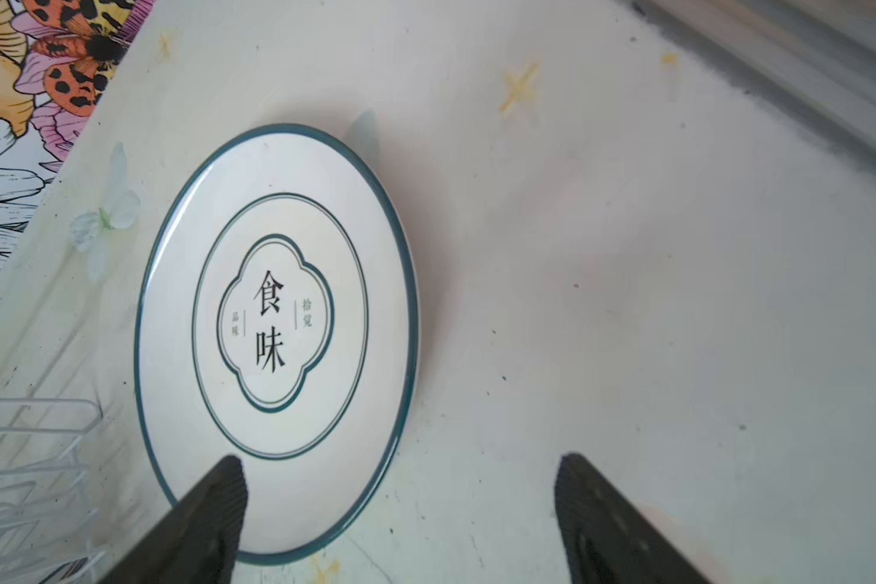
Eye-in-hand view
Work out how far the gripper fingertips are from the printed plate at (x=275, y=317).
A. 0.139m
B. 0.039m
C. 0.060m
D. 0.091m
A
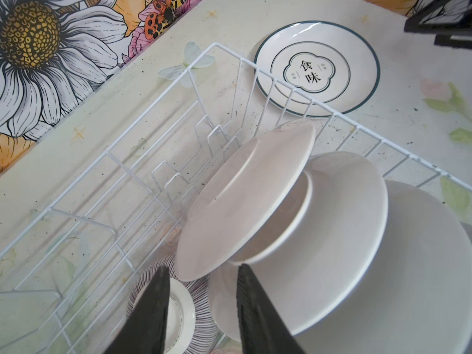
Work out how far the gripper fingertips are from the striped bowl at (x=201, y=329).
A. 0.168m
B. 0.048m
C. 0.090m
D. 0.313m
A
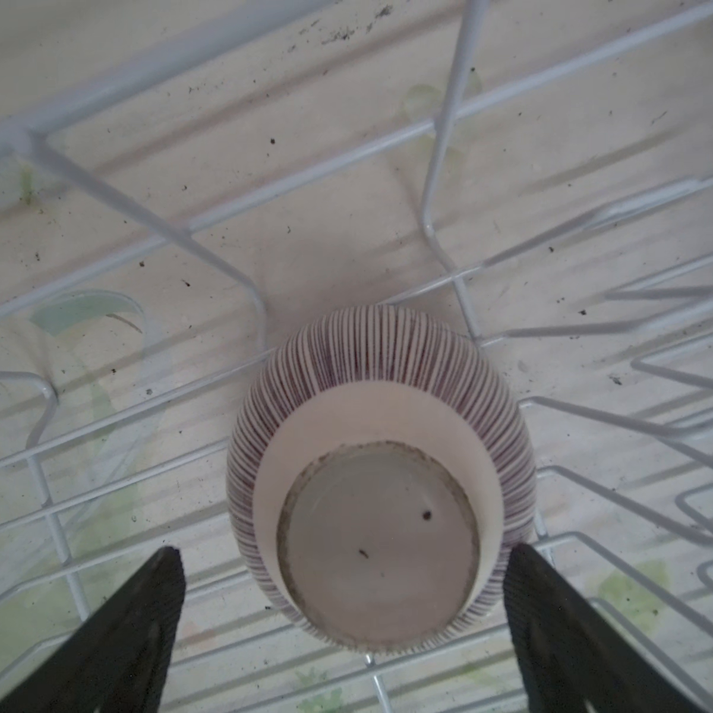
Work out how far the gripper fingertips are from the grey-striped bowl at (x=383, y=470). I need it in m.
0.024m
